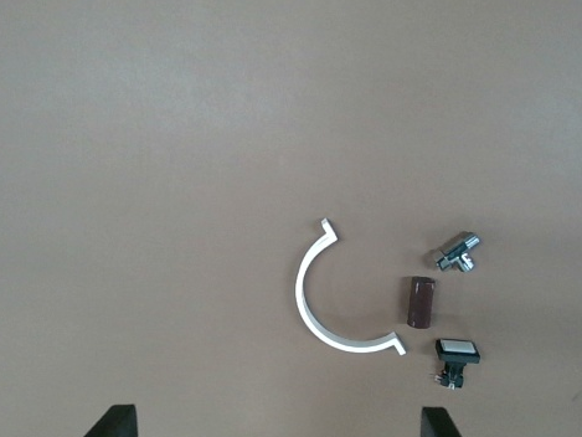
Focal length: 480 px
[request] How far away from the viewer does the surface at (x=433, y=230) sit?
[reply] 59.9 cm
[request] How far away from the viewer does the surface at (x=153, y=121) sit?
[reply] 61.4 cm
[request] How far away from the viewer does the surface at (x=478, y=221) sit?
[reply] 59.2 cm
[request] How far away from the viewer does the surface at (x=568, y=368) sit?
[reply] 60.7 cm
